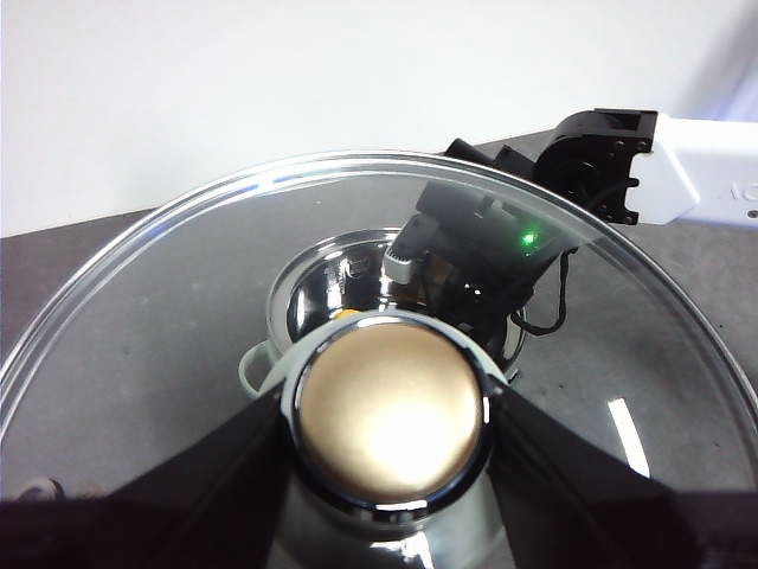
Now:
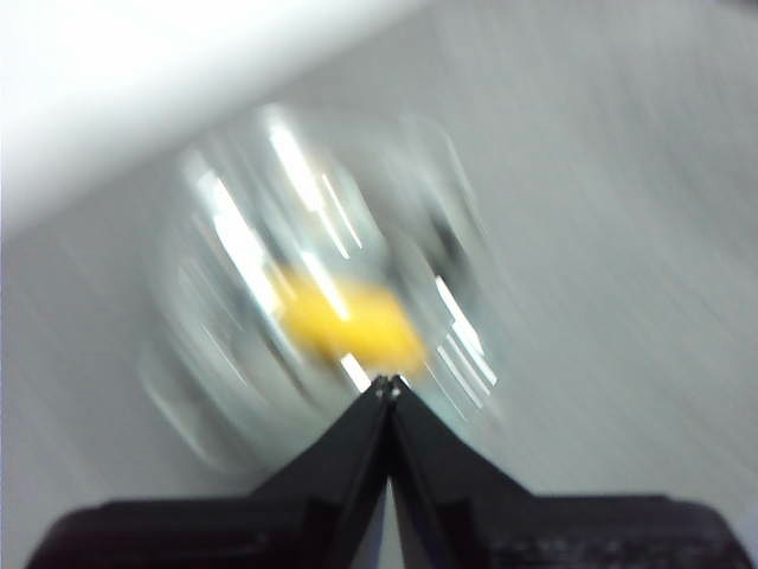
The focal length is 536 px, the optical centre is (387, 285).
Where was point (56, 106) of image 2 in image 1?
[199, 141]
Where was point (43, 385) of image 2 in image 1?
[124, 353]
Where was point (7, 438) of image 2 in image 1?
[83, 387]
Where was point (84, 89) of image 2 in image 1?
[224, 134]
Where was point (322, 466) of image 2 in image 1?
on the gripper
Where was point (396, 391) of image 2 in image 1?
on the gripper
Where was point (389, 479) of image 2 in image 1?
on the gripper
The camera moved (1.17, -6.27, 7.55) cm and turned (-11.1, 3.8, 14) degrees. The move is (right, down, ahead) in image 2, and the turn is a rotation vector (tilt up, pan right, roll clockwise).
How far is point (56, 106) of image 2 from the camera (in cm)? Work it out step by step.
Same point in image 1: (199, 141)
Lens distortion: small
Without the rotation = (199, 141) rotated by (11.1, -3.8, -14) degrees = (98, 78)
Parallax in x = 98 − 56 = 42 px
Pixels from centre = 98 − 387 = -289 px
Depth = (focal length × move right − pixels from centre × move ahead) / parallax = (536 × 1.17 − (-289) × 7.55) / 42 = (627.12 − (-2181.95)) / 42 = 2809.07 / 42 = 66.9 cm
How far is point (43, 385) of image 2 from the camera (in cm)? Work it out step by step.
Same point in image 1: (124, 353)
Lens distortion: small
Without the rotation = (124, 353) rotated by (11.1, -3.8, -14) degrees = (96, 317)
Parallax in y = 317 − 385 = -68 px
Pixels from centre = 317 − 285 = 32 px
Depth = (focal length × move down − pixels from centre × move ahead) / parallax = (536 × (-6.27) − 32 × 7.55) / (-68) = (-3360.72 − 241.6) / (-68) = -3602.32 / (-68) = 53.0 cm
